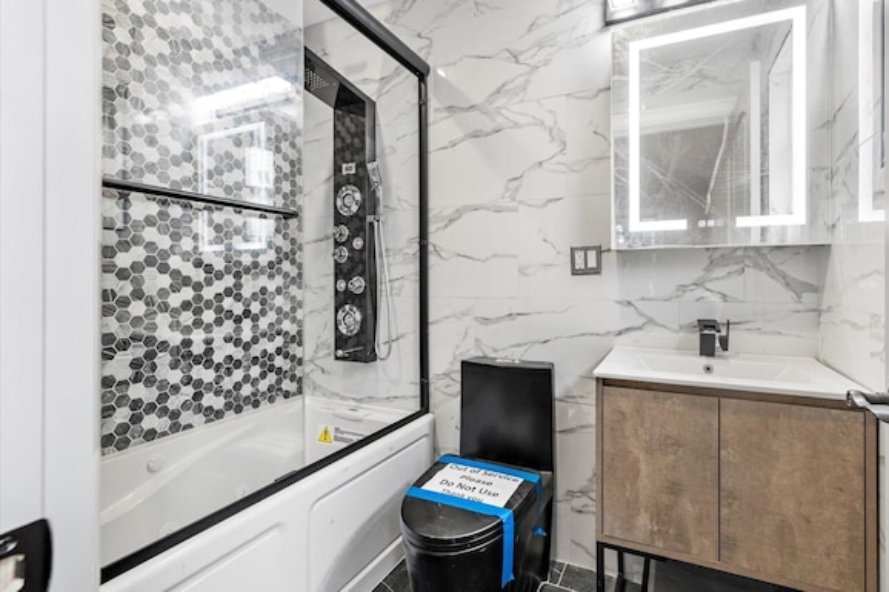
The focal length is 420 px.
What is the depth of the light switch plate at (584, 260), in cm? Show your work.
Endpoints: (570, 260), (601, 260)
Real span ≈ 13.6 cm
Span in pixels = 601 − 570 = 31 px
Depth = focal length × real span ÷ span in pixels = 420 × 13.6 ÷ 31 = 184.3 cm
